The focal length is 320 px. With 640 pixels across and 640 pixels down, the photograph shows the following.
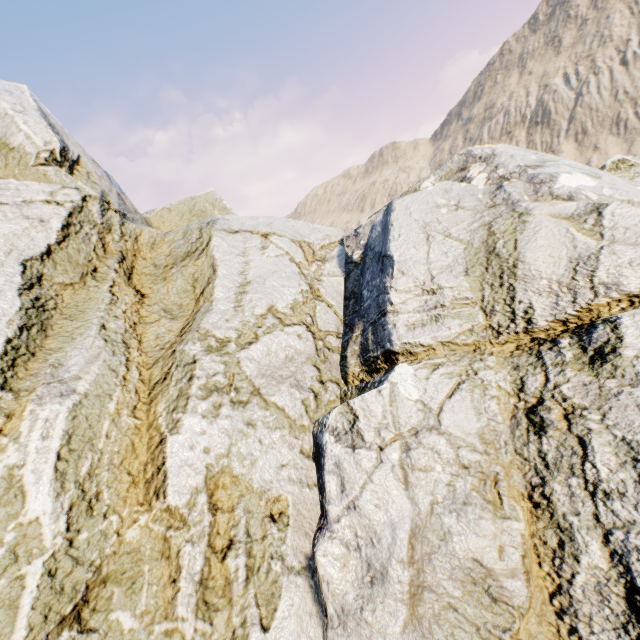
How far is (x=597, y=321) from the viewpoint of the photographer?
352 centimetres

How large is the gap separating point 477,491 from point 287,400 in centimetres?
275

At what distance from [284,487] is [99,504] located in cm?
204

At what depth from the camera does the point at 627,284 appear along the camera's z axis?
11.4 ft

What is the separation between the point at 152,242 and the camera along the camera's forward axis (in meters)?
6.82

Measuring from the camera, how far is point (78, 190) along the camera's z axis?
5750 millimetres

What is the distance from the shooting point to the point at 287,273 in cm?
663

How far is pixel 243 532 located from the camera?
364 centimetres

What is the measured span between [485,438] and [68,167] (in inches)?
359

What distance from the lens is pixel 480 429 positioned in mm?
3676

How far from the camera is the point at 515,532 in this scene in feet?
10.3

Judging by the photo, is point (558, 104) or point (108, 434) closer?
point (108, 434)

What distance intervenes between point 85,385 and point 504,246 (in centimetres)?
594

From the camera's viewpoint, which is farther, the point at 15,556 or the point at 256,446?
the point at 256,446

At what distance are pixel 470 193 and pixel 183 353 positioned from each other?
531 centimetres

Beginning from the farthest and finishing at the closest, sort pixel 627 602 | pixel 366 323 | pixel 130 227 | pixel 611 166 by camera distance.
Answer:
pixel 611 166 > pixel 130 227 > pixel 366 323 > pixel 627 602

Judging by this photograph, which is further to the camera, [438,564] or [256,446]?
[256,446]

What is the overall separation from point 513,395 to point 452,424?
2.57 feet

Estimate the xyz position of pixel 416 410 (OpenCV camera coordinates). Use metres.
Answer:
(1.20, 1.13, 3.98)

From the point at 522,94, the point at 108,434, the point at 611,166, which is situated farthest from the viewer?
the point at 522,94

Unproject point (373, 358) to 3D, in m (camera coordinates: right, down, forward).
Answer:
(0.84, 0.60, 5.01)

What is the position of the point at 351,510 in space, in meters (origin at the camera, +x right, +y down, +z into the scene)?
(0.36, 2.20, 3.69)

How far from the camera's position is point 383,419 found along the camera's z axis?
13.3 ft
